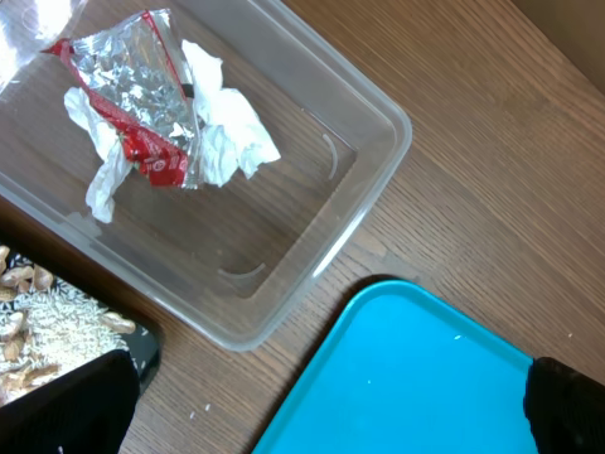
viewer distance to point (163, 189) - 0.34 meters
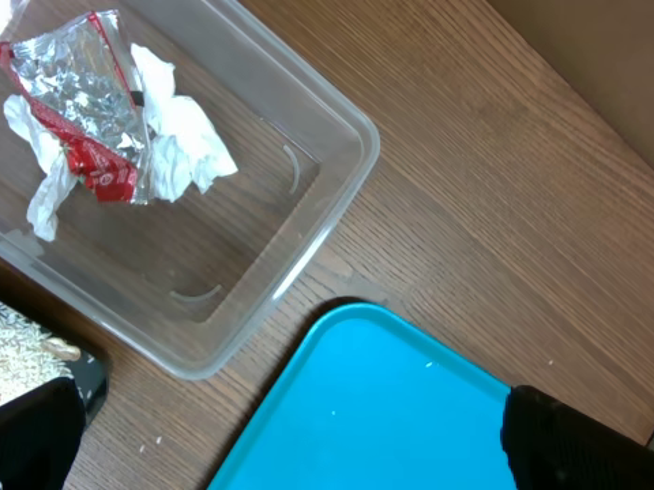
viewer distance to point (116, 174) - 0.28 meters
